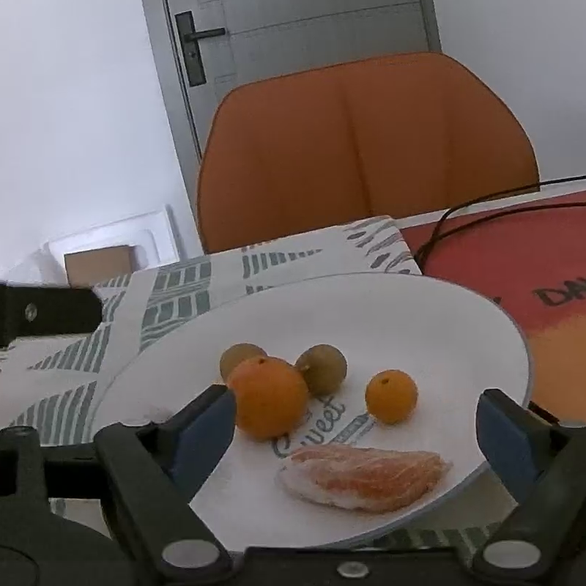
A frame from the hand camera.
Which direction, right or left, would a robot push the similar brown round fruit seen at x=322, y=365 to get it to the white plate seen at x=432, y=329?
right
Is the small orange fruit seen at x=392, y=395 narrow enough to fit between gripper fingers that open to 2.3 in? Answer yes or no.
yes
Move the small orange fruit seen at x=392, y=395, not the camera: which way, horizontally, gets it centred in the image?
left
